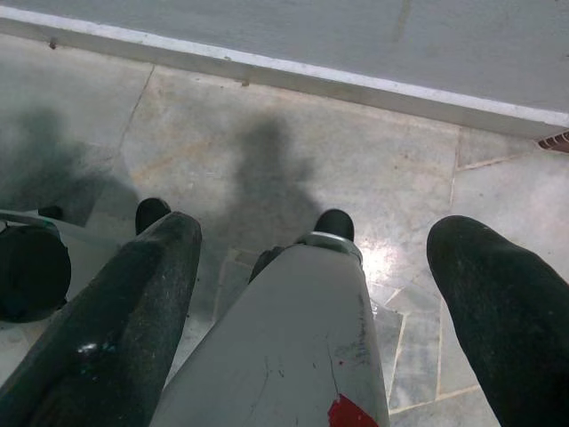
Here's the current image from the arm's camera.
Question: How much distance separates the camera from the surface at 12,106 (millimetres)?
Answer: 682 millimetres.

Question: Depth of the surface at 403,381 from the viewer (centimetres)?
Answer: 60.9 centimetres.

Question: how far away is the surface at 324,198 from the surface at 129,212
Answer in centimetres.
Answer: 36.1 centimetres.

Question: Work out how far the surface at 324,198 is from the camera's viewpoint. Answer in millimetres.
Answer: 630 millimetres.

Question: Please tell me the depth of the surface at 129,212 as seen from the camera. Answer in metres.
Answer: 0.665 metres.

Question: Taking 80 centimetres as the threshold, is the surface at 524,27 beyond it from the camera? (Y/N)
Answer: N.

